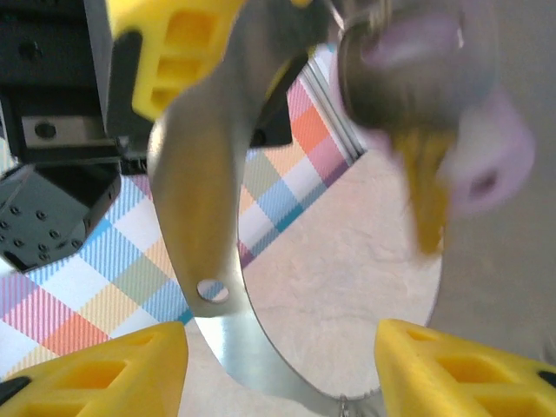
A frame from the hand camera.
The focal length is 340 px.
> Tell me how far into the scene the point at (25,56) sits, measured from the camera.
10.2 centimeters
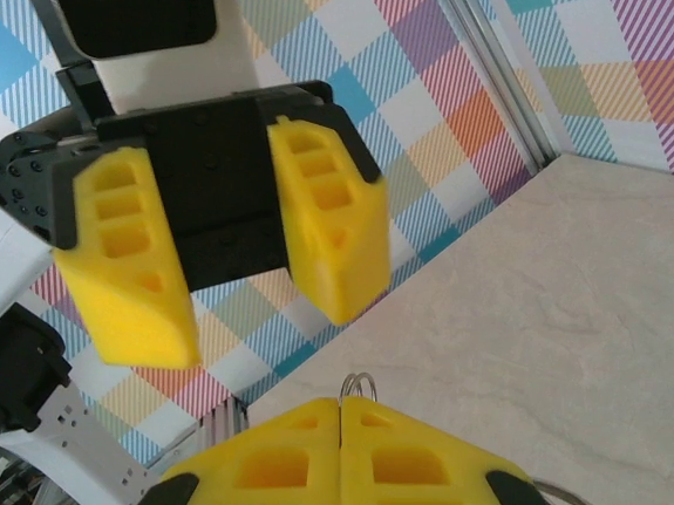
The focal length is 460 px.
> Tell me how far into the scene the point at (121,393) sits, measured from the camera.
80.7 centimeters
